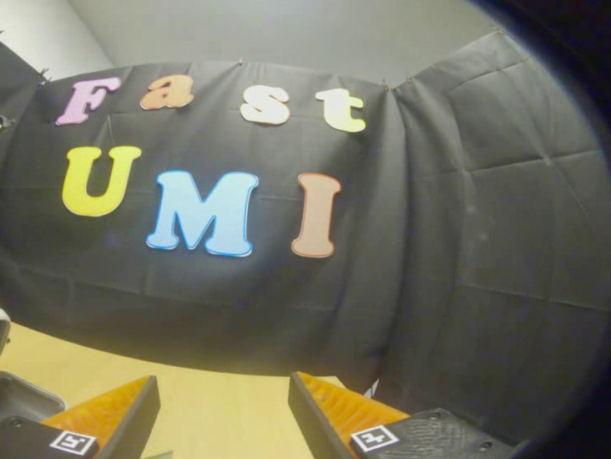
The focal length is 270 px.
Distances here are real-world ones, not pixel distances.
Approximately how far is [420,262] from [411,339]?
0.280 metres

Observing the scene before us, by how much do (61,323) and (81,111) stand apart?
101.5 cm

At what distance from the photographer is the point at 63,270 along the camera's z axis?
618 mm

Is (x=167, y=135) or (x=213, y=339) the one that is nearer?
(x=213, y=339)

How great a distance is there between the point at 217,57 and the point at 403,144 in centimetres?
94.7

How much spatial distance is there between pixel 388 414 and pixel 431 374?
74.5 cm

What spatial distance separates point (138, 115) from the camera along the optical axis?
2.620 feet

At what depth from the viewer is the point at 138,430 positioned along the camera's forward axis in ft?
0.227

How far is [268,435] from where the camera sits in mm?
376

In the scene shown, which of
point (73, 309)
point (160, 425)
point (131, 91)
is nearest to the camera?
point (160, 425)

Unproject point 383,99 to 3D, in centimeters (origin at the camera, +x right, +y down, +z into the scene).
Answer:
(42.4, -69.6, 109.6)

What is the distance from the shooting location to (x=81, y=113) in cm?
73.0

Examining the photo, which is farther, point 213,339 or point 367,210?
point 367,210

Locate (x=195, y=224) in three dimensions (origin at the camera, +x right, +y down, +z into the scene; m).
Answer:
(-0.339, -0.022, 0.779)

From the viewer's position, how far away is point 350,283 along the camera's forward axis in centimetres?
87.0

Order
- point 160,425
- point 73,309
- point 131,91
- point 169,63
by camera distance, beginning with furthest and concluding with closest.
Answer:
point 169,63
point 131,91
point 73,309
point 160,425

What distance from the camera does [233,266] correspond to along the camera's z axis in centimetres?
78.5

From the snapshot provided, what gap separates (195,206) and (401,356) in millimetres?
874

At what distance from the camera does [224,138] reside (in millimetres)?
860

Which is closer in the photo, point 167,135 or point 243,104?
point 167,135

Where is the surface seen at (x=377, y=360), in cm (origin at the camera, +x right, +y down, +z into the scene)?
(30.0, 51.5, 84.2)

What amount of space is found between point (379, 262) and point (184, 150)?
79.3 cm

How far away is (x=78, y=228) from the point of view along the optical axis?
26.10 inches
